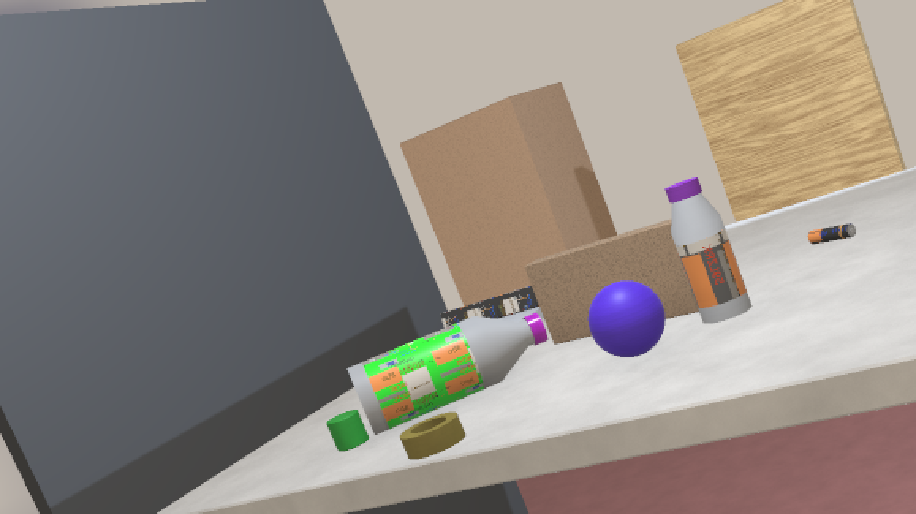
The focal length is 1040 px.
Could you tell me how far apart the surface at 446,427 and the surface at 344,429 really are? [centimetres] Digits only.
16.8

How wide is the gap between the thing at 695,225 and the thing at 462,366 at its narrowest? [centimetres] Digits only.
15.1

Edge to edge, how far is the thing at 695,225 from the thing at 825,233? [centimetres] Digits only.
17.8

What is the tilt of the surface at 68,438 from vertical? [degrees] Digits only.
0

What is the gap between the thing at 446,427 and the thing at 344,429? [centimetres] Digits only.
11.3

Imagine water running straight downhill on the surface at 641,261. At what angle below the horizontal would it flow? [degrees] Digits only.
90

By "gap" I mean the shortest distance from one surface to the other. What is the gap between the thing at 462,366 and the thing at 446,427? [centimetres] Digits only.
8.5

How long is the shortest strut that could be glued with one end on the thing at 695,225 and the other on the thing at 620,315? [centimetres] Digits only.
3.6

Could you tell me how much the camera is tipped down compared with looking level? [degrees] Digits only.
4

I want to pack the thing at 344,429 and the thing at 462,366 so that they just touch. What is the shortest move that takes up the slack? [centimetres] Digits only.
0.6

